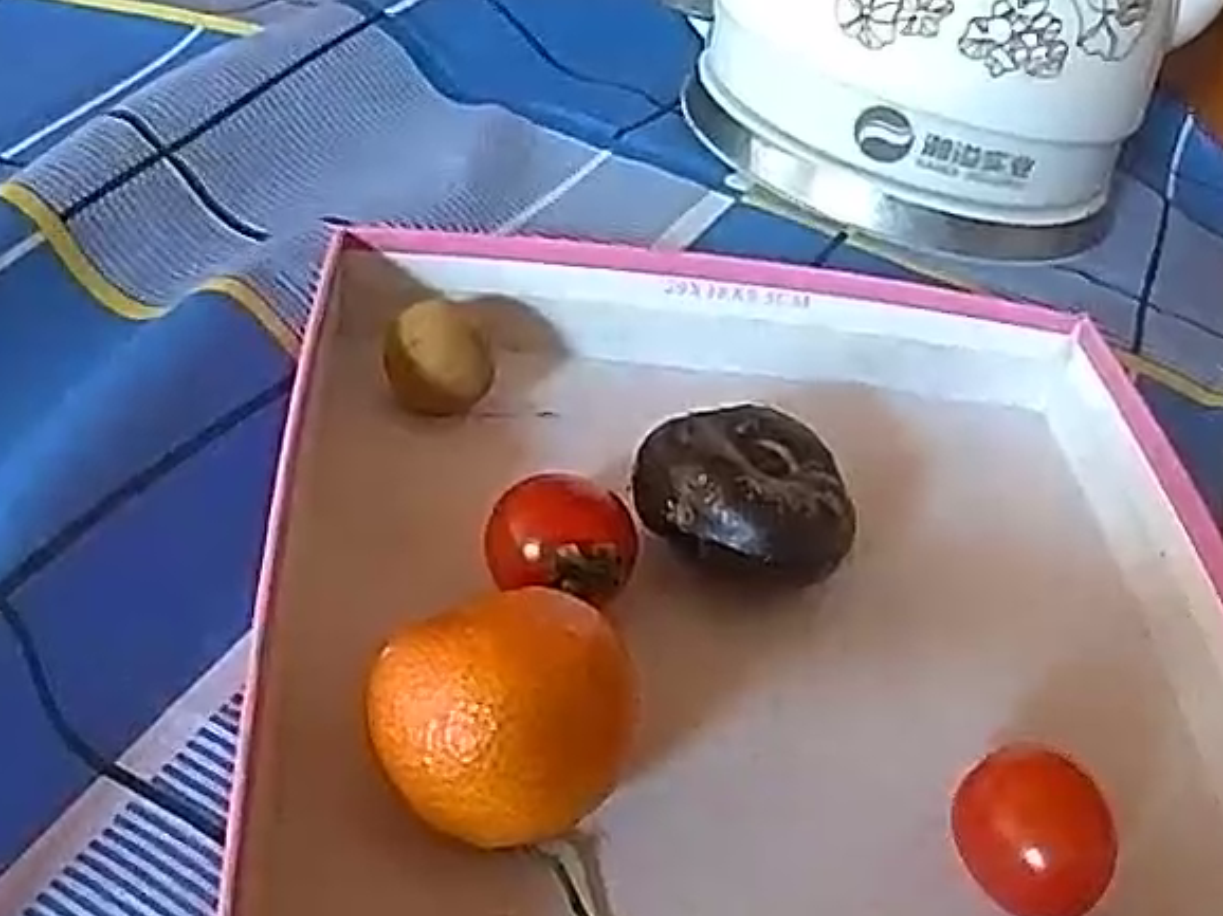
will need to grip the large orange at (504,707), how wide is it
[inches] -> Just about 1.6 inches.
